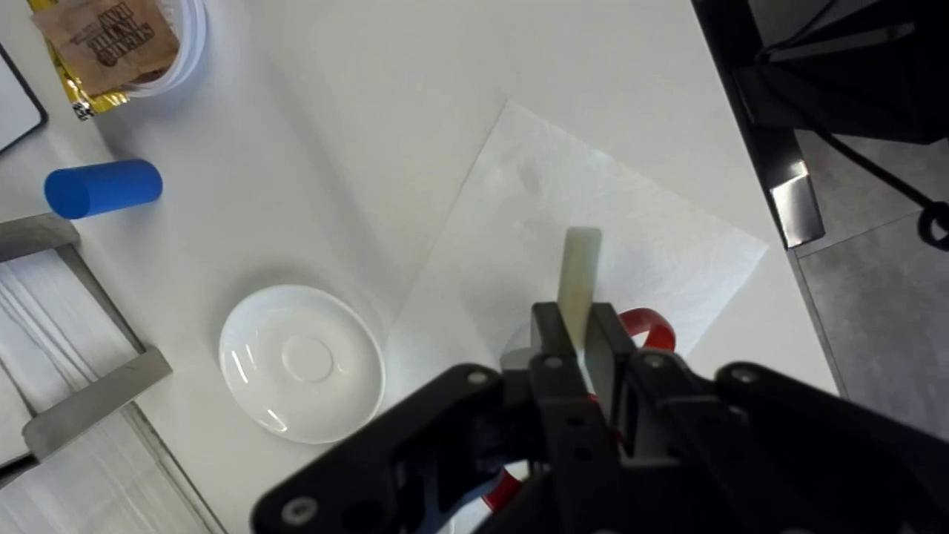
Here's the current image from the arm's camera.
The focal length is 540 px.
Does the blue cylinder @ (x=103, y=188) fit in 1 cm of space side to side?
no
